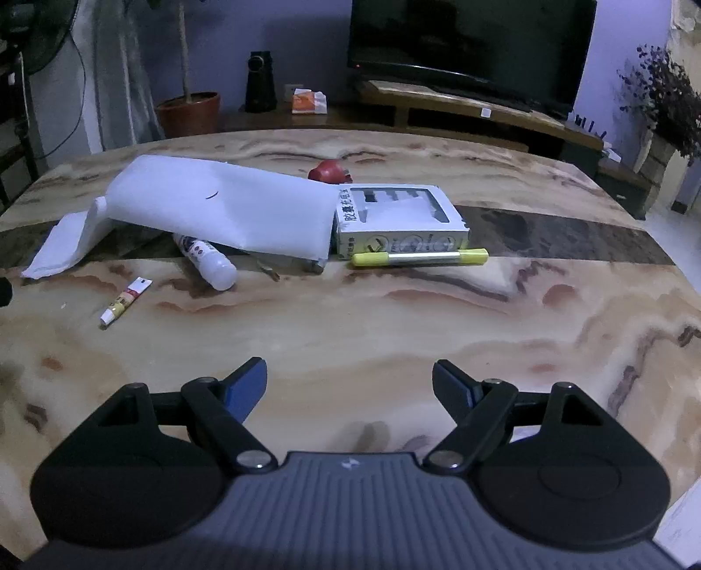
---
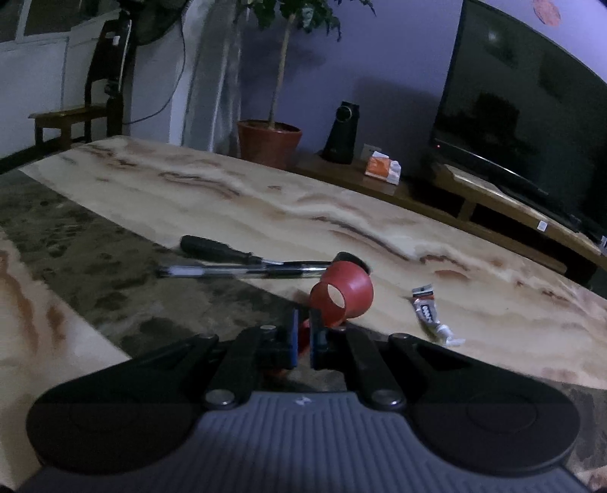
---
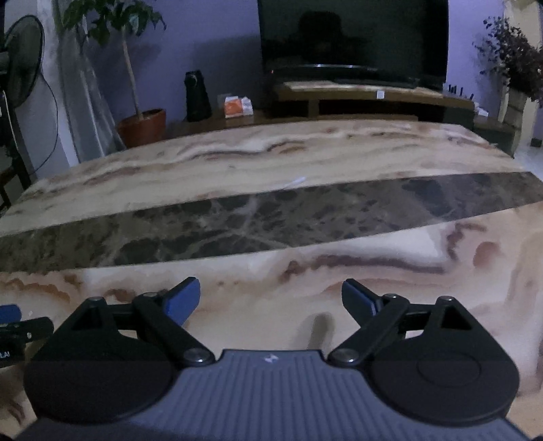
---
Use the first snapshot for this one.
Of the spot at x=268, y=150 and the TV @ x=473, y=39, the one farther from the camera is the TV @ x=473, y=39.
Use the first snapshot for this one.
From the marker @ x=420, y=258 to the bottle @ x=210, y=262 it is 7 inches.
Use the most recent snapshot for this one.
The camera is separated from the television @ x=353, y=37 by 37 inches.
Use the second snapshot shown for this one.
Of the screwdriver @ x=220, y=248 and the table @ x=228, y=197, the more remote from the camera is the table.
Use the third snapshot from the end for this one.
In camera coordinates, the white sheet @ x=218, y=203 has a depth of 11 inches.
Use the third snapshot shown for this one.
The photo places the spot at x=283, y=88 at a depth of 37 inches.
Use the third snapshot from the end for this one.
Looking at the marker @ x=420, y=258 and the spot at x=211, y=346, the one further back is the marker @ x=420, y=258.
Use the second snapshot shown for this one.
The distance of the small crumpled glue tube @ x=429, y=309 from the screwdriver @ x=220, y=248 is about 7 inches.
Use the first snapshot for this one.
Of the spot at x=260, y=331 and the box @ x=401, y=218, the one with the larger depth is the box @ x=401, y=218.
